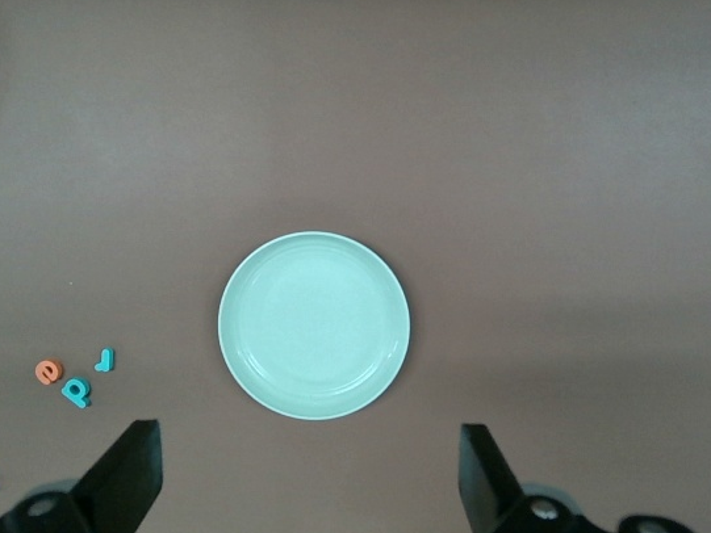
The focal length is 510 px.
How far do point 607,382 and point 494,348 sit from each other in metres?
0.128

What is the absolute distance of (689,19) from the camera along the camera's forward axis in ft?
1.664

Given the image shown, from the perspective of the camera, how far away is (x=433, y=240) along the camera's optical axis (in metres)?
0.539

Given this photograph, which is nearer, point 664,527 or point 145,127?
point 664,527

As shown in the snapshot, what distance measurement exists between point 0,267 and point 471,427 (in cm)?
59.1

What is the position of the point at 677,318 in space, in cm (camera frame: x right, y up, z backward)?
(34.3, -5.5, -54.3)

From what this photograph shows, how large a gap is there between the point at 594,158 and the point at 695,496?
15.23 inches

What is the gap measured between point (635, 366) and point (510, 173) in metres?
0.248

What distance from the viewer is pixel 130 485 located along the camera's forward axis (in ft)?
0.423

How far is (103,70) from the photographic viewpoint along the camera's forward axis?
0.525 metres

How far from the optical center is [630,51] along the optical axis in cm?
51.2

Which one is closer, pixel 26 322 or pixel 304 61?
pixel 304 61

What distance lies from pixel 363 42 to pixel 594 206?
0.969ft

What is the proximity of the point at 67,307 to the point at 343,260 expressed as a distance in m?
0.312

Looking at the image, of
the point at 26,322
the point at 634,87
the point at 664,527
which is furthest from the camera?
the point at 26,322

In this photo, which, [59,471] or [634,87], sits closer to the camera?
[634,87]

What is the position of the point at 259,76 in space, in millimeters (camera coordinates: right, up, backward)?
(-100, 198, -522)

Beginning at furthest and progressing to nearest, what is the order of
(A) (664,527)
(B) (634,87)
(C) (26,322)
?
1. (C) (26,322)
2. (B) (634,87)
3. (A) (664,527)

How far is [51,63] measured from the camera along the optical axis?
1.722ft

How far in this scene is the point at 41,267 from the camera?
0.553 m

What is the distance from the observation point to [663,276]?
1.766 ft

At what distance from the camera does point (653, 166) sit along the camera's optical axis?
0.525 meters

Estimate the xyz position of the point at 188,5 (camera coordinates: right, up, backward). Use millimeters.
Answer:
(-174, 272, -515)
